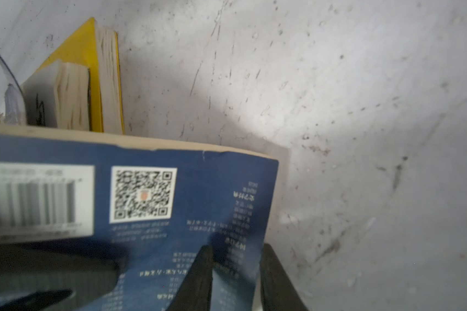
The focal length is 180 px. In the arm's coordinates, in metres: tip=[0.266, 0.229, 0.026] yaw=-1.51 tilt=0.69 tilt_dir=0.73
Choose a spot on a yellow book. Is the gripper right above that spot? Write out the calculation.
Yellow book: pixel (90, 48)
Where the gripper would land: (231, 254)
Offset right in the picture ~ -0.116 m
Offset up in the picture ~ 0.126 m
Picture right, in the arm's axes = (cos(yaw), sin(yaw)) = (cos(-1.51), sin(-1.51)) = (0.061, -0.998)
Picture up, in the arm's axes = (-sin(yaw), cos(yaw)) = (0.998, 0.061)
Move = offset right * picture right + offset up * picture up = -0.116 * (0.061, -0.998) + 0.126 * (0.998, 0.061) = (0.119, 0.123) m
Goal = tip + move = (0.266, 0.229) + (0.119, 0.123) = (0.385, 0.352) m
Distance to move = sqrt(0.119**2 + 0.123**2) = 0.171 m
Lined up (within 0.02 m)? 0.171 >= 0.02, so no
